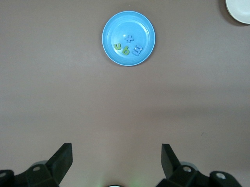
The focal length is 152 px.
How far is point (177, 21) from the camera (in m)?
0.574
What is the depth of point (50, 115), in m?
0.648
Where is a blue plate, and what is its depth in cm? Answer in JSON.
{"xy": [117, 28], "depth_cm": 57.8}
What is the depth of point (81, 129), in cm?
65.4
